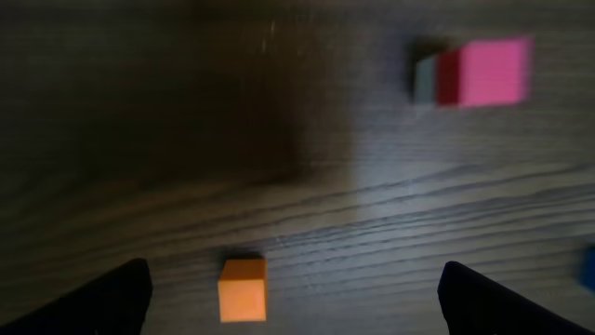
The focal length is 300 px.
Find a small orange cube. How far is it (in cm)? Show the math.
Location: (243, 288)
Edge pixels: (217, 289), (266, 288)
Size in the image = √((266 − 217)² + (289 − 288)²) = 49 px
True size ≈ 2.7 cm
Depth = focal length × true size ÷ size in the image = 300 × 2.7 ÷ 49 = 16.5 cm
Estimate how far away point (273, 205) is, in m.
0.19
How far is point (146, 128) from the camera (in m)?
0.18
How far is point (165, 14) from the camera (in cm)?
16.7
